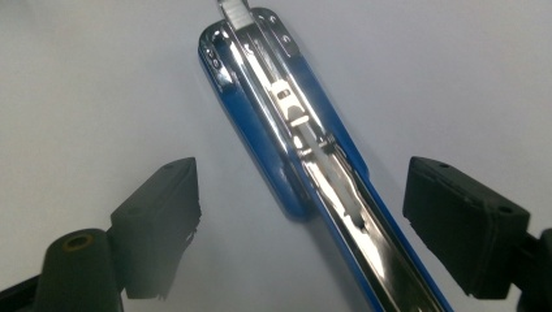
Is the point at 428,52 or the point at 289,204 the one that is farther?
the point at 428,52

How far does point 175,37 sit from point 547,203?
23.6 centimetres

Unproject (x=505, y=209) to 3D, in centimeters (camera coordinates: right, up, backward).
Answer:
(5.3, -1.3, -6.5)

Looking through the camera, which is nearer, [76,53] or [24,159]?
[24,159]

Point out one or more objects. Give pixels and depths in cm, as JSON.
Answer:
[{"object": "chrome staple channel", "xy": [313, 142], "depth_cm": 12.7}]

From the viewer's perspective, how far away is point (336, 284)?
135mm

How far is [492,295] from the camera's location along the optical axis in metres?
0.068

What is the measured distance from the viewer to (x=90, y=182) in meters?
0.162

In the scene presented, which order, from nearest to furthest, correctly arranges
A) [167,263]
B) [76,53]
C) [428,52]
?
[167,263] < [428,52] < [76,53]

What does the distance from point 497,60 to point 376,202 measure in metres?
0.131

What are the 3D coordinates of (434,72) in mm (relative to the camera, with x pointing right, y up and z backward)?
(96, 50, -170)

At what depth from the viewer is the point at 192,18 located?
0.650 feet

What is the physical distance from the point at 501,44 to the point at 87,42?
0.892 ft

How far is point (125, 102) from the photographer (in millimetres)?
179

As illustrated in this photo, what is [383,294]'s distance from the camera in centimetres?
10.3

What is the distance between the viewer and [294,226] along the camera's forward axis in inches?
5.74

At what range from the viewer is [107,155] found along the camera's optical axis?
16.7 centimetres

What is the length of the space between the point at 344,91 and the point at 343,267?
0.099m
